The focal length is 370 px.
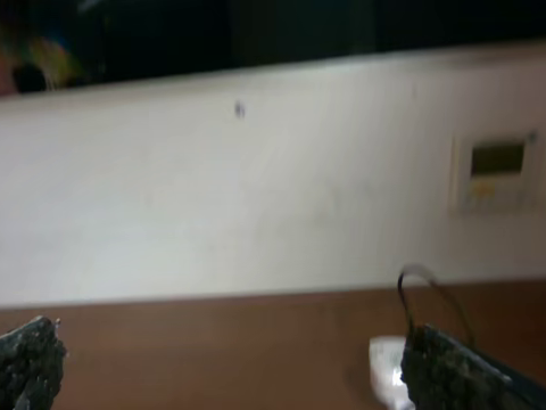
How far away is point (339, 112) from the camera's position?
1.993ft

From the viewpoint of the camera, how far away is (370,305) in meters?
0.638

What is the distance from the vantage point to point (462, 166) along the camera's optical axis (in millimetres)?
631

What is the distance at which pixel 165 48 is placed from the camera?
603 mm

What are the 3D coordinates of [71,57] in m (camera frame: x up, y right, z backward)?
(0.253, -0.346, -0.598)

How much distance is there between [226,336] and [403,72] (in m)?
0.495

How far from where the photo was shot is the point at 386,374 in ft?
1.335

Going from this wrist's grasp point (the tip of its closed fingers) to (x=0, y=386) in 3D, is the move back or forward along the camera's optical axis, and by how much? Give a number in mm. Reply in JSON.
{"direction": "back", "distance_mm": 28}

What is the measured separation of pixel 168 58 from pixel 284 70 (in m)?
0.197

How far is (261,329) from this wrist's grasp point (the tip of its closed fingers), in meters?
0.516

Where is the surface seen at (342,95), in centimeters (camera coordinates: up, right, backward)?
(17.5, 11.0, -60.0)

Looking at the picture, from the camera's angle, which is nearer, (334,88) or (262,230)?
(334,88)

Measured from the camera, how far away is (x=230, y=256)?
66.9 centimetres

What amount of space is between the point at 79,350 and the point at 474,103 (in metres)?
0.735

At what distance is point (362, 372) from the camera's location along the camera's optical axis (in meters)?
0.487

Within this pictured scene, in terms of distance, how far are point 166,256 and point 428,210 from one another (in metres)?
0.468

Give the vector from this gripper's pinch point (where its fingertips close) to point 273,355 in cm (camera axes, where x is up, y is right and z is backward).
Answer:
(-17.8, 0.9, -42.9)

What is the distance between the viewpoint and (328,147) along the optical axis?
622 mm

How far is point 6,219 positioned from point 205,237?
0.371 meters

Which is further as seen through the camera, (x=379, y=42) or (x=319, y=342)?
(x=379, y=42)

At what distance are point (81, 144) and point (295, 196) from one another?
1.240 feet

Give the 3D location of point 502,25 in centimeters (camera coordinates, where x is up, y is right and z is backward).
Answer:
(29.0, 36.8, -63.0)

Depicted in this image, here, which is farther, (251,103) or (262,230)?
(262,230)

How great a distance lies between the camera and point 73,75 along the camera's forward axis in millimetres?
605

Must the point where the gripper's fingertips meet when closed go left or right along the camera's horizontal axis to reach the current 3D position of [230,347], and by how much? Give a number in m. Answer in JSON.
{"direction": "left", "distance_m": 0.054}
